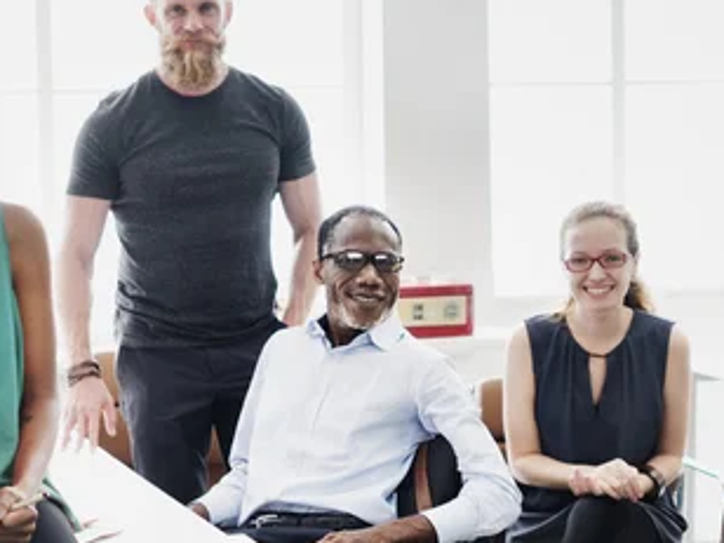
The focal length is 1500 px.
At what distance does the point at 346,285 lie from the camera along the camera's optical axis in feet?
10.0

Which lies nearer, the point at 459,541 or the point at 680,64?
the point at 459,541

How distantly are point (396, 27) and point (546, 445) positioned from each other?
187cm

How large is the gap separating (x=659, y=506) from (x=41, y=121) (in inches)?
95.7

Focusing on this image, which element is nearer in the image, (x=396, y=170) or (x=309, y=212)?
(x=309, y=212)

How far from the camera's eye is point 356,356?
3.07 m

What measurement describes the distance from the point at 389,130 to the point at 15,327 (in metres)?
2.71

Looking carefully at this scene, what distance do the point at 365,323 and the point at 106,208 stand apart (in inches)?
32.7

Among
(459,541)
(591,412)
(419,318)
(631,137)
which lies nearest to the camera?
(459,541)

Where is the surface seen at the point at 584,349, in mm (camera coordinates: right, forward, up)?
(517, 3505, -180)

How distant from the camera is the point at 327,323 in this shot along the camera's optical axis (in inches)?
124

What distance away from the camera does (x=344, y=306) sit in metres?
3.06

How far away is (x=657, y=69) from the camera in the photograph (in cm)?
541

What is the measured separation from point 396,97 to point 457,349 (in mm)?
877

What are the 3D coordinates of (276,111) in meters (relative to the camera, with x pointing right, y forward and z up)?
(-0.20, 3.56, 0.38)

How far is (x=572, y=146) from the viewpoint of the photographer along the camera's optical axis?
5.35 meters

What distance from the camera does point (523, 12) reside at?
17.2 feet

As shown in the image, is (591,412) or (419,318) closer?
(591,412)

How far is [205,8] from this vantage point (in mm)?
3388

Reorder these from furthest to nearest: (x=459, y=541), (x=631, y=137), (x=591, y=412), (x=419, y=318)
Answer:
(x=631, y=137)
(x=419, y=318)
(x=591, y=412)
(x=459, y=541)

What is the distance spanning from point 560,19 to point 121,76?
1570 mm

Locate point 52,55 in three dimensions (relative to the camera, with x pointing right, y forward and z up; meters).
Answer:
(-0.99, 4.76, 0.69)

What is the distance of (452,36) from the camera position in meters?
4.91
